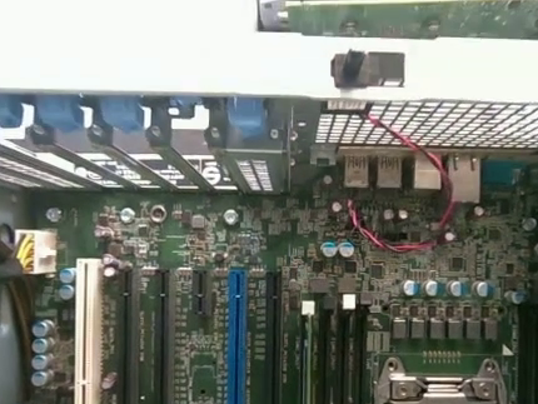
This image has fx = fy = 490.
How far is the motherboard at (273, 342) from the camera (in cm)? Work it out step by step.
True size ≈ 27.5 cm
Opposite edges: (34, 364), (519, 321)
Size in pixels = √((519 - 34)² + (364 - 321)²) = 487 px
Depth = focal length · true size / size in pixels = 490 · 27.5 / 487 = 27.7 cm
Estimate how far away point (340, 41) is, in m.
0.131
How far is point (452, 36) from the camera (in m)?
0.250
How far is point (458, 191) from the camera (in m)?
0.254
